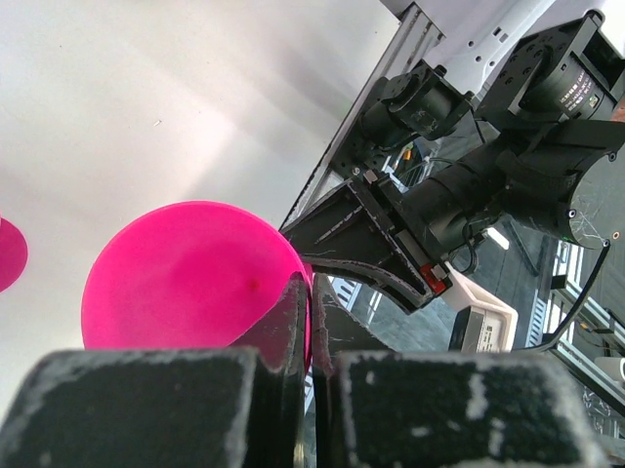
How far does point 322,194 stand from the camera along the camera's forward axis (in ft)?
1.634

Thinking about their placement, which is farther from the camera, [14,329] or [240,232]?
[14,329]

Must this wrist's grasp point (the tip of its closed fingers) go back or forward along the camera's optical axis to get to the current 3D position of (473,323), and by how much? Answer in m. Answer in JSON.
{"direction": "forward", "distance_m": 0.083}

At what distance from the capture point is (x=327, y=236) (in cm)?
26.7

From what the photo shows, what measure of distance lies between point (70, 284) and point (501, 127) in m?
0.382

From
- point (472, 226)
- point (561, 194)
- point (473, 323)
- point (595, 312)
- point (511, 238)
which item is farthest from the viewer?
point (595, 312)

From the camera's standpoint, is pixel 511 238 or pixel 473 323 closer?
pixel 473 323

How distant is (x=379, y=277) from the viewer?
25.3 cm

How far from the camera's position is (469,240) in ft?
0.874

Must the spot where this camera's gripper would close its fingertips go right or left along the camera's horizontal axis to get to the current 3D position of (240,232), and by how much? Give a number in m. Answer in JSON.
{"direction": "left", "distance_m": 0.028}

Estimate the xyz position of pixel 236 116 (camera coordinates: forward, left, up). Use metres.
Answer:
(0.462, 0.096, 0.144)

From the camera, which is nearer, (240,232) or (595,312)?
(240,232)

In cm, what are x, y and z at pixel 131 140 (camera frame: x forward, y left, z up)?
(39.4, 19.2, 9.8)

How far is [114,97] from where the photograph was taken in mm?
395

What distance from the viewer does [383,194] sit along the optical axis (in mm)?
259

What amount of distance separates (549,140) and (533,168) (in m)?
0.024

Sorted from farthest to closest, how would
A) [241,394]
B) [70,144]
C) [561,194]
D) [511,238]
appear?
[511,238]
[70,144]
[561,194]
[241,394]

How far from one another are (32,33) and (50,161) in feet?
0.437

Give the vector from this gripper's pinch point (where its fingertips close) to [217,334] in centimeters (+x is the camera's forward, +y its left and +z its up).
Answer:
(1.1, 3.9, -2.4)

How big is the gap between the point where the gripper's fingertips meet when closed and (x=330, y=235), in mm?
119

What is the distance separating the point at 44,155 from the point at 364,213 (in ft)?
1.008

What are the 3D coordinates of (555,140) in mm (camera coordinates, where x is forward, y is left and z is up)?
(230, -147, 58)

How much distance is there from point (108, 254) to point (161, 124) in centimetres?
31.6

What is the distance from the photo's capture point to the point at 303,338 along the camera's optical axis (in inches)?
3.37

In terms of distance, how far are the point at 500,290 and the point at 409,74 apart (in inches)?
15.75

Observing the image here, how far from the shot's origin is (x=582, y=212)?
204 mm

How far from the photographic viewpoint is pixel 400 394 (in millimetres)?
32
